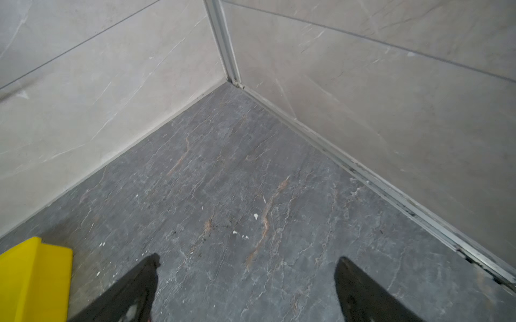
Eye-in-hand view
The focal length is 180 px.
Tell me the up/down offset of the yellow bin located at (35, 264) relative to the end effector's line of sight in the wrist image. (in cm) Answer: 19.9 centimeters down
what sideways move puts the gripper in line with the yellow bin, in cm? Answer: 36.0 centimeters left
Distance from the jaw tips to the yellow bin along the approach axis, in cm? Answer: roughly 13.9 centimeters
